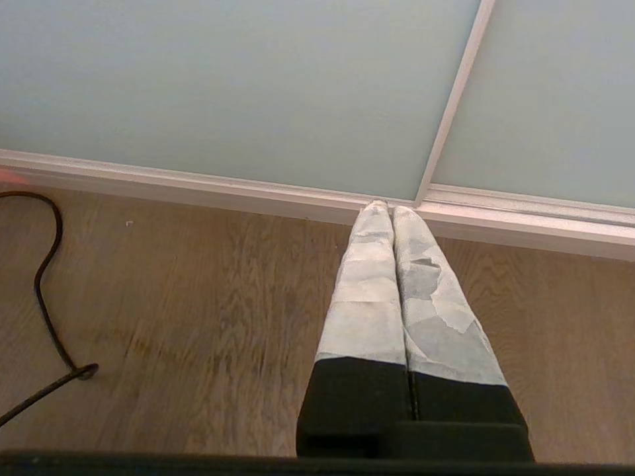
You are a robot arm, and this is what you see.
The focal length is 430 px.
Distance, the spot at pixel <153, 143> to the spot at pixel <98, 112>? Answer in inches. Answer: About 3.4 in apart.
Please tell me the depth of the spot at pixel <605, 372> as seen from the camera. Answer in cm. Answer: 70.4 cm or so.
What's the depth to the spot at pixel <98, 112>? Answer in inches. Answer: Somewhere near 25.9 in.
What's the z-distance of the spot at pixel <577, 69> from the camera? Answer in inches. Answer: It's roughly 17.2 in from the lens.
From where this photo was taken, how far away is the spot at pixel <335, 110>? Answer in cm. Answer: Approximately 56.4 cm.
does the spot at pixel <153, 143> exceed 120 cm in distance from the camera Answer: no
